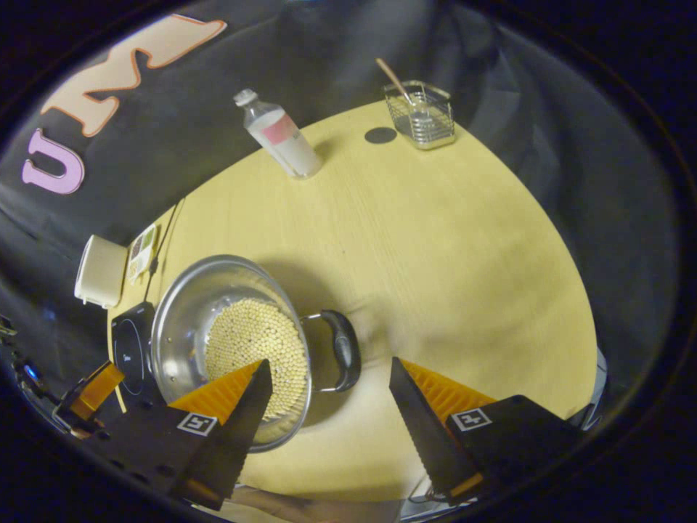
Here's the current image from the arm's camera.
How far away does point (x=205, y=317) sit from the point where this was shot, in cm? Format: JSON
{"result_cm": 30.1}
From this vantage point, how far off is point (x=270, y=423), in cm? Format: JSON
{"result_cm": 20.7}
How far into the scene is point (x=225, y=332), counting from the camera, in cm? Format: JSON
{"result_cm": 29.3}
